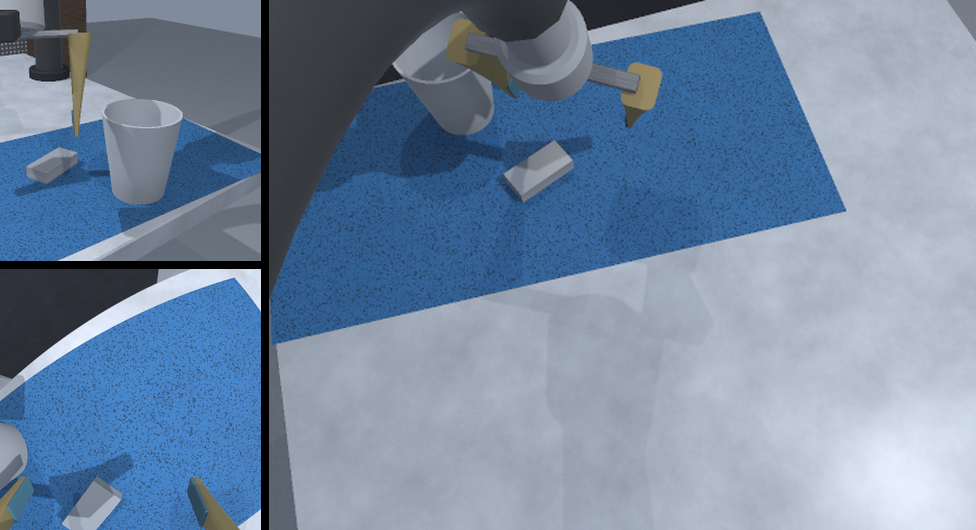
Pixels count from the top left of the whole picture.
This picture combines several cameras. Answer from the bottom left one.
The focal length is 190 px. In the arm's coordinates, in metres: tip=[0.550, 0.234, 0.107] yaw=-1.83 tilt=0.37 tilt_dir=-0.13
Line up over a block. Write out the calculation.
Block: pixel (92, 508)
Going straight down, the gripper lands at: (116, 465)
Offset right in the image: about -0.022 m
Offset up in the image: about -0.040 m
Image right, in the arm's axes = (cos(yaw), sin(yaw)) = (cos(-1.83), sin(-1.83)) = (-0.256, -0.967)
Image up, in the arm's axes = (-sin(yaw), cos(yaw)) = (0.967, -0.256)
Move = offset right * image right + offset up * image up = -0.022 * (-0.256, -0.967) + (-0.040) * (0.967, -0.256) = (-0.033, 0.032) m
Goal = tip + move = (0.550, 0.234) + (-0.033, 0.032) = (0.517, 0.266) m
Distance to move = sqrt((-0.033)^2 + 0.032^2) = 0.046 m
Lined up already (within 0.02 m)? 0.046 >= 0.02, so no
